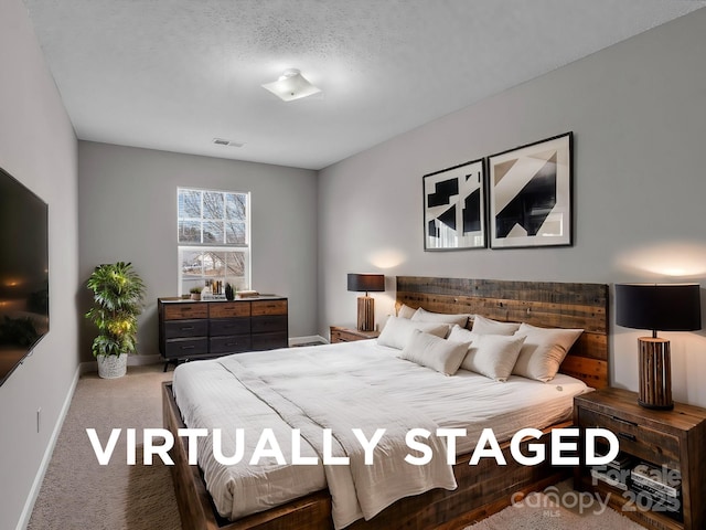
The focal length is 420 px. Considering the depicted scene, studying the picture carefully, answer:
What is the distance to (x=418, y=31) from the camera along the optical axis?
273cm

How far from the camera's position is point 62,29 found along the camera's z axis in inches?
106

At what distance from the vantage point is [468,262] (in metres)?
4.02

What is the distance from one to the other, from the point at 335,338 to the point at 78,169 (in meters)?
3.72

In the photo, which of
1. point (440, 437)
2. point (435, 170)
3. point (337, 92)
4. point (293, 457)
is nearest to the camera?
point (293, 457)

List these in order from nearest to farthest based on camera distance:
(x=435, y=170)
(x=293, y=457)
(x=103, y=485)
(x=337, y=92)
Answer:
(x=293, y=457), (x=103, y=485), (x=337, y=92), (x=435, y=170)

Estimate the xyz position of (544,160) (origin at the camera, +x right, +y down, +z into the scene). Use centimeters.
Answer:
(149, -81, 330)

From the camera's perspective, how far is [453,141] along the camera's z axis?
4.14 metres

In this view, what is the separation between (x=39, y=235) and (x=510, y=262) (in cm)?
336

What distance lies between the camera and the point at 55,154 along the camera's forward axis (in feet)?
11.3

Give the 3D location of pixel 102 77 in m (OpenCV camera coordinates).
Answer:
(-2.00, -1.49, 3.39)

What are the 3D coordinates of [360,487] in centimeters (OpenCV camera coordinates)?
(3, 95, 181)

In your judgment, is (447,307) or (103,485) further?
(447,307)

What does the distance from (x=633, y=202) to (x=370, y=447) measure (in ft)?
7.61

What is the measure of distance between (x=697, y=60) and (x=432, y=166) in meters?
2.26

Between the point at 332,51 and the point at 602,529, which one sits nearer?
the point at 602,529

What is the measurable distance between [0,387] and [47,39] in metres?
2.39

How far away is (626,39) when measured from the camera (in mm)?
2797

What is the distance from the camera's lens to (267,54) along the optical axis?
3.02 m

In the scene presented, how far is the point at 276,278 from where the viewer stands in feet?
21.2

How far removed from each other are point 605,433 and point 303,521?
5.87ft

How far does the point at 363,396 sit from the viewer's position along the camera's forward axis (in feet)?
8.10

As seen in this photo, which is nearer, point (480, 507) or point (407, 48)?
point (480, 507)
